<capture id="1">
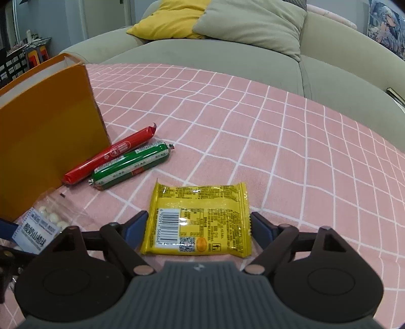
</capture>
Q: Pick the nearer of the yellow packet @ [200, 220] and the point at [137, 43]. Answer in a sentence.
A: Of the yellow packet @ [200, 220] and the point at [137, 43], the camera is closer to the yellow packet @ [200, 220].
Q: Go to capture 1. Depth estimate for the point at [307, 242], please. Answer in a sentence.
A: The camera is separated from the point at [307, 242] by 0.08 meters.
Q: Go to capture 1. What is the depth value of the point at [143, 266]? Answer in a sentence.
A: From the look of it, the point at [143, 266] is 0.06 meters from the camera.
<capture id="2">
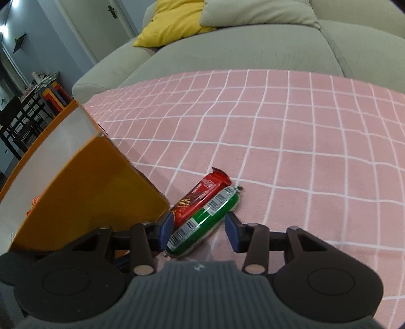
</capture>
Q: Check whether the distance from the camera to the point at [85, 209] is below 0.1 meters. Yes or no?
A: no
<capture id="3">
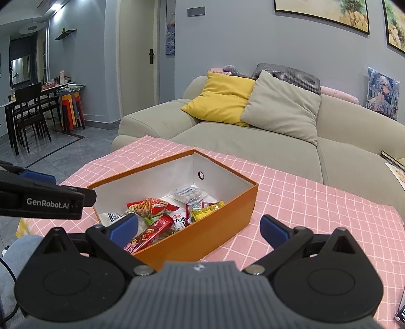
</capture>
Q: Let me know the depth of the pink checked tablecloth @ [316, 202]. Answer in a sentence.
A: Along the camera's viewing axis, the pink checked tablecloth @ [316, 202] is 0.47 meters out.
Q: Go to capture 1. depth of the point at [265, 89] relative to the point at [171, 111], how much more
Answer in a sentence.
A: The front-to-back separation from the point at [171, 111] back to the point at [265, 89] is 0.06 meters.
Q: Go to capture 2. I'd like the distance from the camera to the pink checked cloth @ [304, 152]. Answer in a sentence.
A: The camera sees the pink checked cloth @ [304, 152] at a depth of 0.18 meters.
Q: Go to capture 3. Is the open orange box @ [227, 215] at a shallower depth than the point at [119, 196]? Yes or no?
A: yes
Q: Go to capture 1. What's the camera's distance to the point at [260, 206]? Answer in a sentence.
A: The point at [260, 206] sits 0.16 meters from the camera.
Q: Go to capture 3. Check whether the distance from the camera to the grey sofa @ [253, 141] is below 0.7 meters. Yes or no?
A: no
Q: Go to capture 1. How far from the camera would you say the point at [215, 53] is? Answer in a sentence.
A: In camera coordinates, the point at [215, 53] has a depth of 0.49 meters.
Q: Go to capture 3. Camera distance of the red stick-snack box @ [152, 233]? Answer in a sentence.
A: The image puts the red stick-snack box @ [152, 233] at a depth of 0.32 meters.
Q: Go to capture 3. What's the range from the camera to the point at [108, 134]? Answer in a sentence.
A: The image puts the point at [108, 134] at a depth of 2.04 meters.
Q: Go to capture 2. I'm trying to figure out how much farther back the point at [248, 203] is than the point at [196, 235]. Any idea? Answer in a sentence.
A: From the camera, the point at [248, 203] is more distant than the point at [196, 235] by 0.02 meters.
